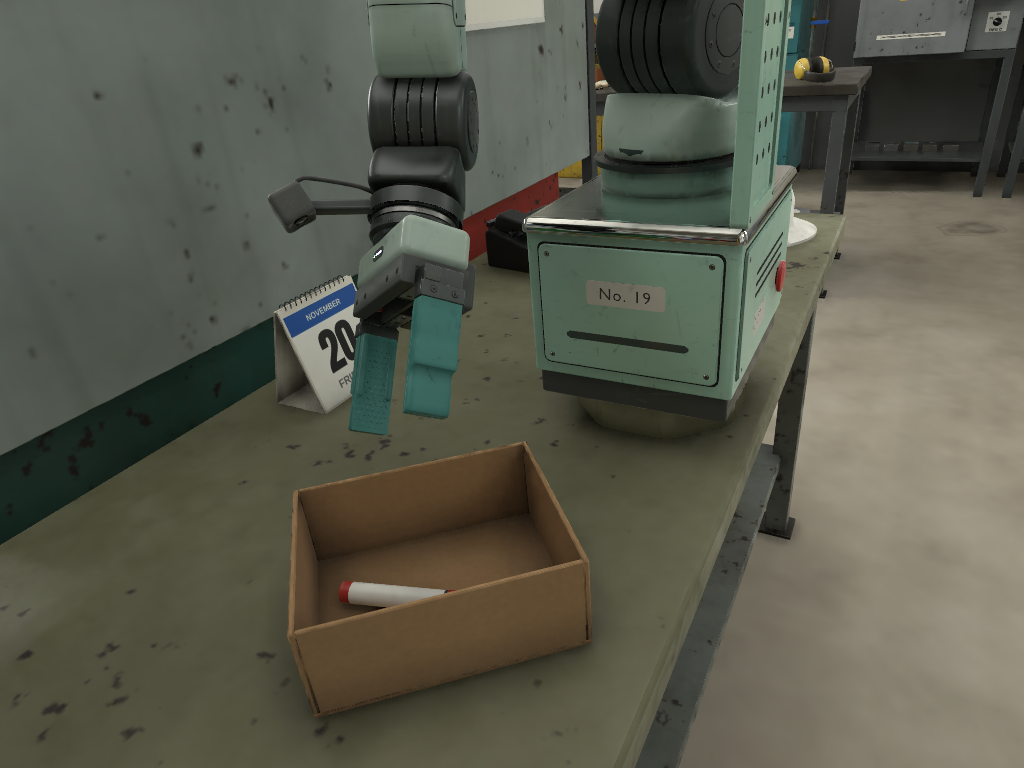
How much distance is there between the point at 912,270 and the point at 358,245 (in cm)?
298.0

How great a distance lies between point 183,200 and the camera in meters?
0.81

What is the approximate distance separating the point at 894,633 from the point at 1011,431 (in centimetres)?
96.5

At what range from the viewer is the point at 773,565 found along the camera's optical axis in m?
1.62

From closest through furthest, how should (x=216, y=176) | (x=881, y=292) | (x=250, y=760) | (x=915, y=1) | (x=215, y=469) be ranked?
1. (x=250, y=760)
2. (x=215, y=469)
3. (x=216, y=176)
4. (x=881, y=292)
5. (x=915, y=1)

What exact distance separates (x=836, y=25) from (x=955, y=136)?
1.09m

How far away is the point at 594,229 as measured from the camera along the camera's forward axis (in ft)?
2.03

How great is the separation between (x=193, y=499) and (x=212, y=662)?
0.763ft

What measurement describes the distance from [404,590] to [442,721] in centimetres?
10.9

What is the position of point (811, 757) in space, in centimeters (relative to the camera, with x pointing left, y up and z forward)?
(-52.6, -65.5, 121.1)

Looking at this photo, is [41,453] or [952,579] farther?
[952,579]

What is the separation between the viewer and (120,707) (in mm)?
490

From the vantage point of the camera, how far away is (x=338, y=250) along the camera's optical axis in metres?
1.04

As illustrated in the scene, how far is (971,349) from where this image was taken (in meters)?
2.47

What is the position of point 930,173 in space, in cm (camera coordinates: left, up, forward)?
(-286.1, 143.9, 471.7)

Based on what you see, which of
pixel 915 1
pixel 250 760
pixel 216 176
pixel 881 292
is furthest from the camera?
pixel 915 1

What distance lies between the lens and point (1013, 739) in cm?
120.9

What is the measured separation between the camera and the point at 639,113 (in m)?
0.67

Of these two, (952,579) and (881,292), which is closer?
(952,579)

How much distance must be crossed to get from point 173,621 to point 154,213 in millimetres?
460

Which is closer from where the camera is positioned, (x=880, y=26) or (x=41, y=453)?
(x=41, y=453)

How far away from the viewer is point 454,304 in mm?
443

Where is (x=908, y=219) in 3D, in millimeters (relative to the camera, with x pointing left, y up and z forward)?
(-2218, 920, 3860)
